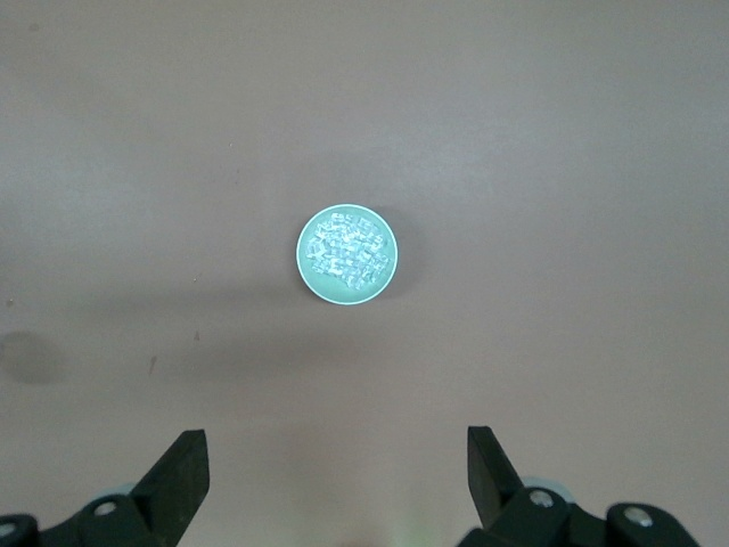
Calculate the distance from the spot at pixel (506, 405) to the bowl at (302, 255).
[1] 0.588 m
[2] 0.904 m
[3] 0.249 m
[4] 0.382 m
[4] 0.382 m
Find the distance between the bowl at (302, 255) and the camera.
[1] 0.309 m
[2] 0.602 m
[2] 0.602 m
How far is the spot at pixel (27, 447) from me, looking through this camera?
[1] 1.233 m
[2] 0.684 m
[2] 0.684 m
